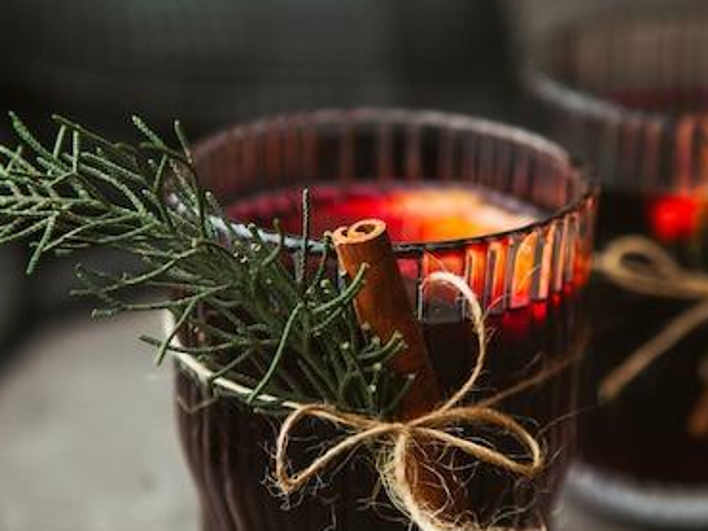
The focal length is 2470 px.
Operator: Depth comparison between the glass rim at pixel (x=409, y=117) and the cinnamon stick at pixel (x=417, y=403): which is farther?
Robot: the glass rim
